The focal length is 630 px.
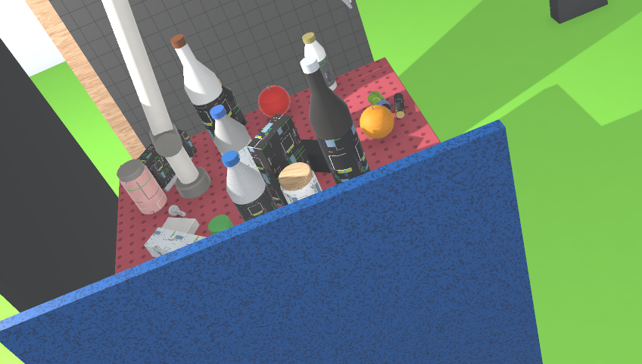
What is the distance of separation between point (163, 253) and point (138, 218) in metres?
0.185

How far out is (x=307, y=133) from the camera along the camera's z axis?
146.8cm

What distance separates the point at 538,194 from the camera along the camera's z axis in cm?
197.4

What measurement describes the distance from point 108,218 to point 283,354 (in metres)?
0.739

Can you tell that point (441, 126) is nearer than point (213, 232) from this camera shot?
No

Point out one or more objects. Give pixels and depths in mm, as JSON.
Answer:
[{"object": "bottle", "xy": [333, 127], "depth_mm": 1151}, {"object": "jar", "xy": [141, 186], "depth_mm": 1375}, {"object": "battery", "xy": [399, 105], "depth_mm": 1398}, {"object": "box", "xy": [277, 152], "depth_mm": 1232}]

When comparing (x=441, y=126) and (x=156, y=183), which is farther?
(x=441, y=126)

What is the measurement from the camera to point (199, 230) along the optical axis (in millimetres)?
1337

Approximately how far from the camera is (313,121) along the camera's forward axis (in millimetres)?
1158

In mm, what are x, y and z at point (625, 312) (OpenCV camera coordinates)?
(774, 332, 1605)

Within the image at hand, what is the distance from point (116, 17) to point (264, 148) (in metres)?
0.361

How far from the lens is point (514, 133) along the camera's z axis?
2.208m

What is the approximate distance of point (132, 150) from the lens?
2.701m

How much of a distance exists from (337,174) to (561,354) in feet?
2.623

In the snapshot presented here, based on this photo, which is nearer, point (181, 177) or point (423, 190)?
point (423, 190)

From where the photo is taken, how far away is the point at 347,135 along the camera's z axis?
117.5 cm

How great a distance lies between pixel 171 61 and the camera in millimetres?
1796

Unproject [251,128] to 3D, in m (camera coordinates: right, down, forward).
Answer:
(-0.171, -0.131, 1.555)
